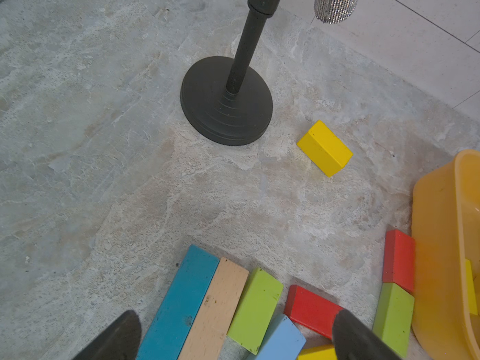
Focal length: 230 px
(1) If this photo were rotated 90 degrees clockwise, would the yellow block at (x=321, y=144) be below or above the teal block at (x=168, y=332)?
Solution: below
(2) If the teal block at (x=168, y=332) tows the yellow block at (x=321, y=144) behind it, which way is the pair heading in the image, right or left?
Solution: left
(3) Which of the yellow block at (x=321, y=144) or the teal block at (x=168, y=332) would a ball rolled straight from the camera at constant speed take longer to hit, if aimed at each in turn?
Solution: the yellow block
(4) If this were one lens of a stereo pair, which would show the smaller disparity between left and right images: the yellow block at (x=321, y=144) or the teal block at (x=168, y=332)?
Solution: the yellow block
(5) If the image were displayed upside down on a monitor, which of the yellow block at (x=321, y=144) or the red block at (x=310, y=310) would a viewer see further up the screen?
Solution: the red block
